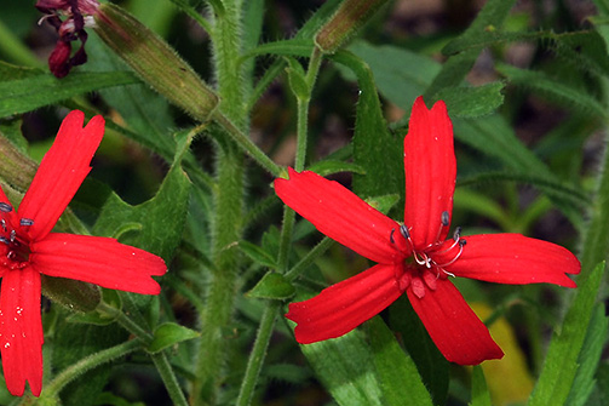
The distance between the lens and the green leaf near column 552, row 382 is 7.7 inches.
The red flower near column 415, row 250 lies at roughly 7.1 inches from the camera.
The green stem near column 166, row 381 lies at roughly 8.0 inches from the camera.
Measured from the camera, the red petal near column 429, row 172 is 7.2 inches away.
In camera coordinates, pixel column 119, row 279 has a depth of 6.8 inches.
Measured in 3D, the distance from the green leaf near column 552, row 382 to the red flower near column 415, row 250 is 1.2 inches.
